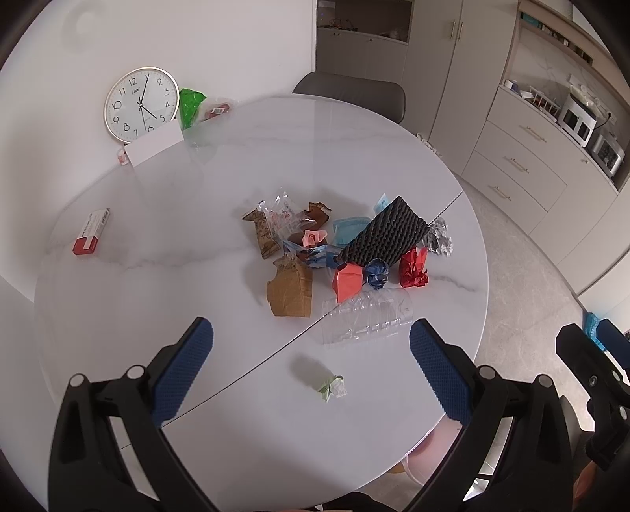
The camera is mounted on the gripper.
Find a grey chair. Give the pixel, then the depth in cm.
(351,92), 81 centimeters
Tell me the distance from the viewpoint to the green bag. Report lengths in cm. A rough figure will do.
62 centimeters
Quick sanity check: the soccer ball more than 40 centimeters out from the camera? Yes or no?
This photo doesn't show any soccer ball.
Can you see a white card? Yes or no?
yes
